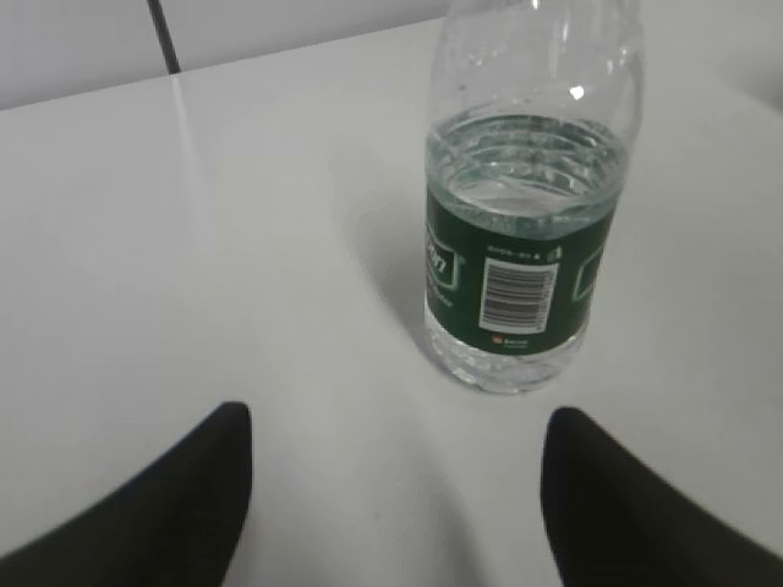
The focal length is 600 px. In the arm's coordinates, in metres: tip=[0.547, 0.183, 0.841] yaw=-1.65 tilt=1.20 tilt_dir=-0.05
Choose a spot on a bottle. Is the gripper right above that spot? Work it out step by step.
Bottle: at (540, 78)
Going straight down, the gripper lands at: (415, 584)
Error right in the picture ≈ 0.090 m
Error up in the picture ≈ 0.323 m
Picture right, in the arm's axes = (cos(yaw), sin(yaw)) = (cos(-1.65), sin(-1.65)) = (-0.079, -0.997)
Picture up, in the arm's axes = (-sin(yaw), cos(yaw)) = (0.997, -0.079)
Move = error right * picture right + error up * picture up = 0.090 * (-0.079, -0.997) + 0.323 * (0.997, -0.079) = (0.315, -0.115) m
Goal = tip + move = (0.547, 0.183) + (0.315, -0.115) = (0.862, 0.068) m
Length of the move = sqrt(0.315^2 + (-0.115)^2) = 0.335 m
Lined up (within 0.02 m)? 0.335 >= 0.02, so no
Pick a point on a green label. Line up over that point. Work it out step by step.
Green label: at (512, 296)
Going straight down, the gripper lands at: (415, 584)
Error right in the picture ≈ 0.031 m
Error up in the picture ≈ 0.061 m
Picture right, in the arm's axes = (cos(yaw), sin(yaw)) = (cos(-1.65), sin(-1.65)) = (-0.079, -0.997)
Picture up, in the arm's axes = (-sin(yaw), cos(yaw)) = (0.997, -0.079)
Move = error right * picture right + error up * picture up = 0.031 * (-0.079, -0.997) + 0.061 * (0.997, -0.079) = (0.058, -0.036) m
Goal = tip + move = (0.547, 0.183) + (0.058, -0.036) = (0.605, 0.147) m
Length of the move = sqrt(0.058^2 + (-0.036)^2) = 0.068 m
Lined up before moving (within 0.02 m)? 0.068 >= 0.02, so no
